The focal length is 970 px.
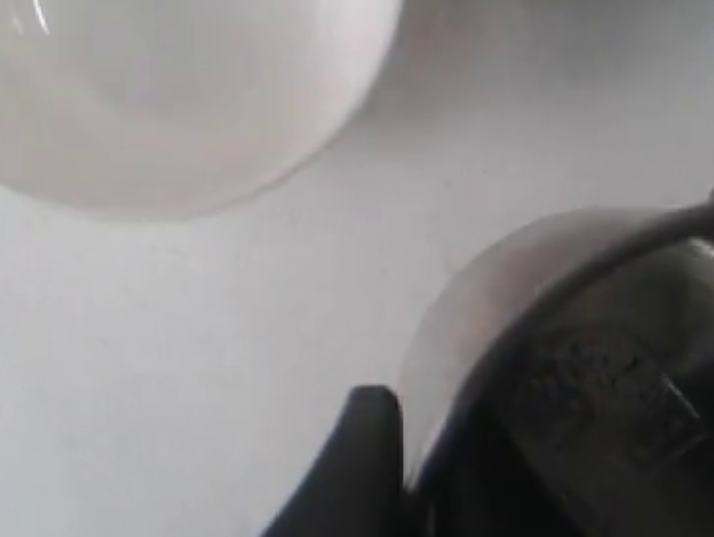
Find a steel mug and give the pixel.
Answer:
(707, 360)

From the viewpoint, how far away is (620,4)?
0.261m

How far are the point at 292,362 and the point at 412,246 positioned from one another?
43 millimetres

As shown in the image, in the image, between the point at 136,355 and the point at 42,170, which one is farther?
the point at 136,355

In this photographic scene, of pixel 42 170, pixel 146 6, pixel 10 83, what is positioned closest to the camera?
pixel 42 170

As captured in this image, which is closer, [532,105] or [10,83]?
[10,83]

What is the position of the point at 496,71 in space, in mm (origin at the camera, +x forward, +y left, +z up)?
(257, -38, 53)

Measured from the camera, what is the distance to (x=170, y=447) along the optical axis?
244 mm

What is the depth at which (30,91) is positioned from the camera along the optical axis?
0.233 m

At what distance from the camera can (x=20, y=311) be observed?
243 millimetres

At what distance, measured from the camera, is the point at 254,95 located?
250mm

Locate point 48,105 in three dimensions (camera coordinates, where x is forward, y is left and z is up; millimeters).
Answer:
(235, 74, 39)

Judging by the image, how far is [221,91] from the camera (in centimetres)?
24.9

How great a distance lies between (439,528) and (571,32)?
0.196 metres

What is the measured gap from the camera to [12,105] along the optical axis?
221 millimetres

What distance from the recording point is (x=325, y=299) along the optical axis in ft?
0.817

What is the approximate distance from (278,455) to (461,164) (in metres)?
0.088
